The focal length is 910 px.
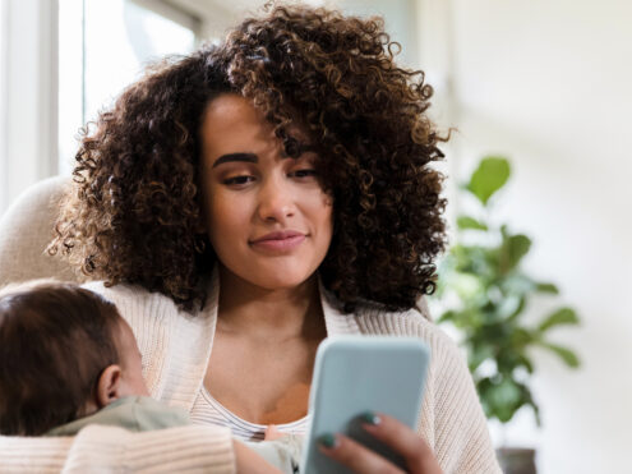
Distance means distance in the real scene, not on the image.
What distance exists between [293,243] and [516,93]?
4.20 meters

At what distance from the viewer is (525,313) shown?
505 cm

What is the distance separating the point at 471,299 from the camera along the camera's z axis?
4.68 m

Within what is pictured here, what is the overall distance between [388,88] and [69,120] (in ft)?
4.99

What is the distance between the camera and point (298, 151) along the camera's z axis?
126cm

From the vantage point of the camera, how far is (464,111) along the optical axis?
17.6ft

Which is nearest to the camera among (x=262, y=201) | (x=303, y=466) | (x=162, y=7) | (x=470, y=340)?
(x=303, y=466)

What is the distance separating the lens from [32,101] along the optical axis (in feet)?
8.13

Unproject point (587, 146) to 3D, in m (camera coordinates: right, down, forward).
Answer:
(1.48, -0.49, 4.94)

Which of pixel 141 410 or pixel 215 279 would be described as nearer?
pixel 141 410

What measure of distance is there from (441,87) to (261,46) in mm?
4129

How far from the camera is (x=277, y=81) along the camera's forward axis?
51.3 inches

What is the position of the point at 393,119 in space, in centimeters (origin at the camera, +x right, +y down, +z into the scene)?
(12, -18, 137)

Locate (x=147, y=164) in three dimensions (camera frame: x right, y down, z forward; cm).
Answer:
(-25, -11, 135)

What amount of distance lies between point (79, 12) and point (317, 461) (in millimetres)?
2221

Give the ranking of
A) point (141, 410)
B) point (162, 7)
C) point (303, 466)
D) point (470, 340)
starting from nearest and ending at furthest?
point (303, 466) → point (141, 410) → point (162, 7) → point (470, 340)

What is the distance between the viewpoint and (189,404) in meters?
1.22

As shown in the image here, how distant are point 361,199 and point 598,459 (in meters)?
3.95

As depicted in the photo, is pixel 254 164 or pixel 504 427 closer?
pixel 254 164

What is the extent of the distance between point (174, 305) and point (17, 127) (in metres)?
1.40

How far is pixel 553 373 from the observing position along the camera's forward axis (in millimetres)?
4957

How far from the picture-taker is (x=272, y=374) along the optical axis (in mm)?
1324

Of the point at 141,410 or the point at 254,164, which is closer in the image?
the point at 141,410
